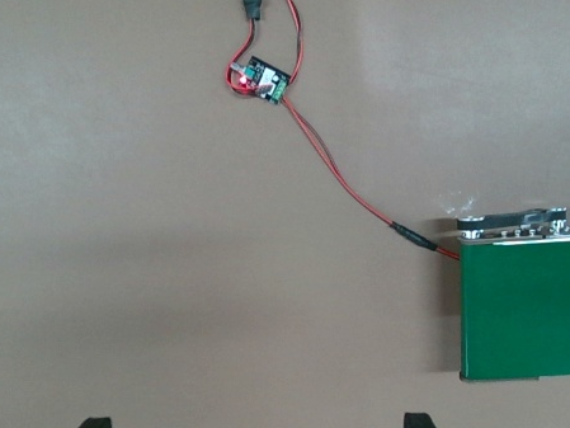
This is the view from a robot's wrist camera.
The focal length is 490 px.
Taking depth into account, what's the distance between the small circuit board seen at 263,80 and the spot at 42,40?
256 mm
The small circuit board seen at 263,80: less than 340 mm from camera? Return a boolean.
false
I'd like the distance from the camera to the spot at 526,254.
496 mm
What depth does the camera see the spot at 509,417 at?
590 mm
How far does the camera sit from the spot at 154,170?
579 mm
